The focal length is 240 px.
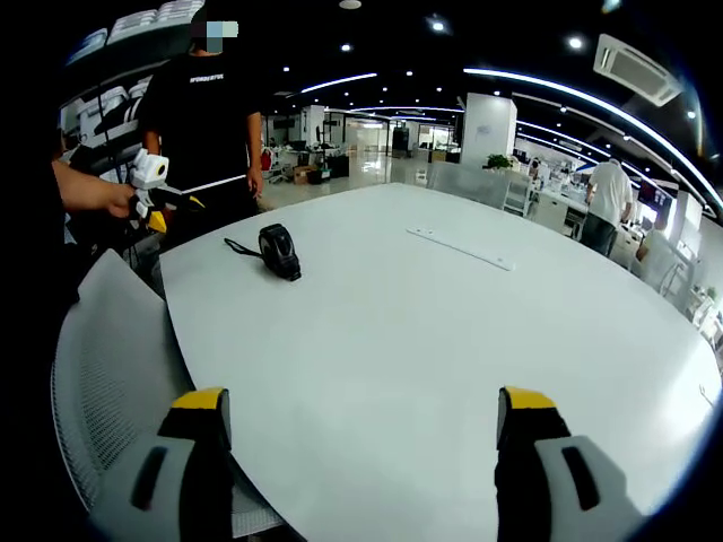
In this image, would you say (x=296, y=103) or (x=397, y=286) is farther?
(x=296, y=103)

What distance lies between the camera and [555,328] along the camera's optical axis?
32.4 cm

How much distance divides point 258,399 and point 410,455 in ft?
0.57

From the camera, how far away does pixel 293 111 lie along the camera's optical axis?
16.326ft

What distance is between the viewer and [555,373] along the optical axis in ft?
0.81

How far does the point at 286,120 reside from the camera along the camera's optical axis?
508.6 cm

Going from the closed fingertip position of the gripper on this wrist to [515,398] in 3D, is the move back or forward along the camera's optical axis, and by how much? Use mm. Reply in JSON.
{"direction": "back", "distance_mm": 60}

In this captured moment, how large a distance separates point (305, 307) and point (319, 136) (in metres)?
6.11

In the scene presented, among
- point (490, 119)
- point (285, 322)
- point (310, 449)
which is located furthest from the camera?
point (490, 119)

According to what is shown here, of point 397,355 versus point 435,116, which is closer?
point 397,355

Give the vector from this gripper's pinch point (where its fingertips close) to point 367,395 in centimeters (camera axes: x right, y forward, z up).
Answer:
(-0.2, 11.5, -6.6)

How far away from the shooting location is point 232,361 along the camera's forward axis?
10.27 inches

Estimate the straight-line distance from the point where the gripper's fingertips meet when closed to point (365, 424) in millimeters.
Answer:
121

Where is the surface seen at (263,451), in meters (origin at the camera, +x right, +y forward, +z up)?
(-0.100, 0.173, -0.168)

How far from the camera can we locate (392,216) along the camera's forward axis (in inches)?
29.29

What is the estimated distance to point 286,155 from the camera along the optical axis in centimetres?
472.4

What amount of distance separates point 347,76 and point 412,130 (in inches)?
80.44

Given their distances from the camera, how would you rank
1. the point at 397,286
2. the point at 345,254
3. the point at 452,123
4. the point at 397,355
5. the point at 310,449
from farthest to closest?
1. the point at 452,123
2. the point at 345,254
3. the point at 397,286
4. the point at 397,355
5. the point at 310,449

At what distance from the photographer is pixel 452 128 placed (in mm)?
4572

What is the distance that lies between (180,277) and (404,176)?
4520mm

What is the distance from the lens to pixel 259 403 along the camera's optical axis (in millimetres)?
219

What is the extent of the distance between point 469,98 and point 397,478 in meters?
5.65

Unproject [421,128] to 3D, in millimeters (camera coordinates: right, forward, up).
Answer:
(1331, 4749, 3607)

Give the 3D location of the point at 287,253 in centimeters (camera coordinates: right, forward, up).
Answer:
(-14.2, 41.4, 4.7)

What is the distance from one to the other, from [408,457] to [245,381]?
0.659ft

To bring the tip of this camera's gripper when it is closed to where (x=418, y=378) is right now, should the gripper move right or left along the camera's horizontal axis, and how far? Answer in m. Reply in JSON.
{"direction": "right", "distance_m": 0.058}

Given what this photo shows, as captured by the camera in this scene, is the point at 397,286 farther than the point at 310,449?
Yes
